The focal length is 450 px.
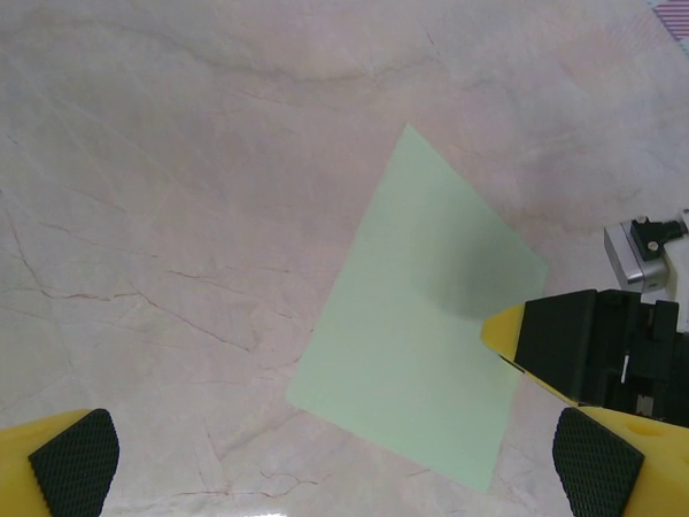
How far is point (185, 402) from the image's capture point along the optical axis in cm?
20.2

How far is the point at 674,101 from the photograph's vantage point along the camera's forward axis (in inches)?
23.78

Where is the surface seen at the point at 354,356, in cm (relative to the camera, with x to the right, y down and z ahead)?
(0.6, 5.7, 26.1)

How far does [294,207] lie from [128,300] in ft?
0.315

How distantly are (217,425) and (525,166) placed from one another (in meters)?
0.313

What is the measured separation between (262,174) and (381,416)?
0.158 metres

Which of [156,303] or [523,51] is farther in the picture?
[523,51]

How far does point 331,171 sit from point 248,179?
0.053 meters

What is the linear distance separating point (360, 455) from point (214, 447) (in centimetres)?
9.0

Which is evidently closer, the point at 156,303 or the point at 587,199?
the point at 156,303

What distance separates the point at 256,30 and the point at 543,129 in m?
0.277

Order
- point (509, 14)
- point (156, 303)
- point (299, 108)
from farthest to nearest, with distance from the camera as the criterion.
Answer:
point (509, 14), point (299, 108), point (156, 303)

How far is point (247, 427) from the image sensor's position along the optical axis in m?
0.219

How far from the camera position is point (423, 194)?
0.998 ft

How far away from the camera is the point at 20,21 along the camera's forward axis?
0.172 m

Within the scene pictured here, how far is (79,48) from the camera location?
0.185 m

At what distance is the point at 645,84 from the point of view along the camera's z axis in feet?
1.797

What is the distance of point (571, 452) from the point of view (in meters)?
0.088

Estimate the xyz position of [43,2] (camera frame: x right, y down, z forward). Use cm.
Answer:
(-12.2, -10.4, 17.8)

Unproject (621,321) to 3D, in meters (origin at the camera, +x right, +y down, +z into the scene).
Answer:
(0.147, 0.033, 0.242)

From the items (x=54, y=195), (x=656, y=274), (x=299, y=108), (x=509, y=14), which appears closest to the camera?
(x=54, y=195)

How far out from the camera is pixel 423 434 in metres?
0.291

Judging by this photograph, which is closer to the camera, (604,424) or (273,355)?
(604,424)
